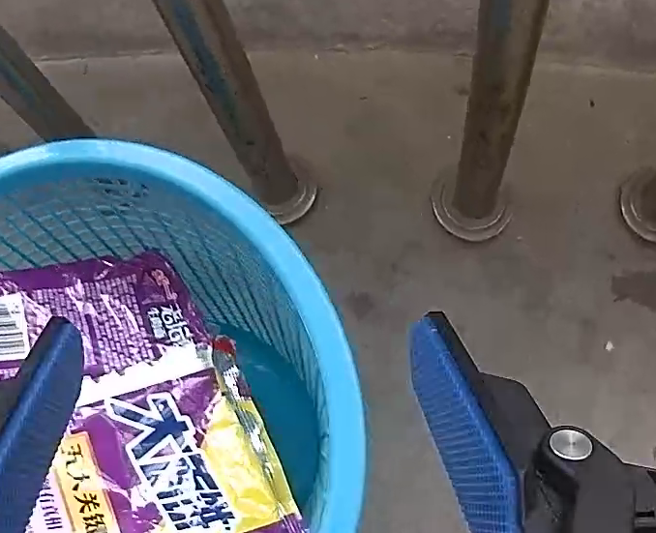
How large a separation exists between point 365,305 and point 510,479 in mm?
350

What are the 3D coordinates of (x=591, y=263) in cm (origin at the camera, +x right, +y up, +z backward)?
(19.4, -0.3, -40.8)

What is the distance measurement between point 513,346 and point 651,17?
276mm

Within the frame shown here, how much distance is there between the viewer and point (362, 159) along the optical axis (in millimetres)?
453

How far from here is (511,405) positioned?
8.3 centimetres

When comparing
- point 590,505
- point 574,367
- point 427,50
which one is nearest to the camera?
point 590,505

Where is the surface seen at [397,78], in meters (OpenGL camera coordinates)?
(0.059, 0.151, -0.467)

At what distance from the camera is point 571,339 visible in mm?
394

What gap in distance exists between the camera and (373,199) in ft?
1.454

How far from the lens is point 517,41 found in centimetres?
24.8

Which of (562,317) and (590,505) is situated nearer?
(590,505)

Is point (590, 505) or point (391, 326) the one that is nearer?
point (590, 505)

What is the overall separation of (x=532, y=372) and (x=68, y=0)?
1.529ft

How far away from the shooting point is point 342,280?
0.427 meters

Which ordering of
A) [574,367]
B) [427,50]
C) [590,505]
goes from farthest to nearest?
[427,50] → [574,367] → [590,505]

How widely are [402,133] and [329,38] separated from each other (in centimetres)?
10.1

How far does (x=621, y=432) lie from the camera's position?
0.370 meters

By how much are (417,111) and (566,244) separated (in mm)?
157

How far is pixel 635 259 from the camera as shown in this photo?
15.95 inches

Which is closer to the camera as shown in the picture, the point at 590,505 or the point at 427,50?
the point at 590,505

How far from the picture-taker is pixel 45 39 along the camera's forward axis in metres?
0.478

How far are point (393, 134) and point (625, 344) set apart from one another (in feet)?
0.787

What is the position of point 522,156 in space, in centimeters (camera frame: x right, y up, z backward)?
(15.2, 8.1, -43.8)
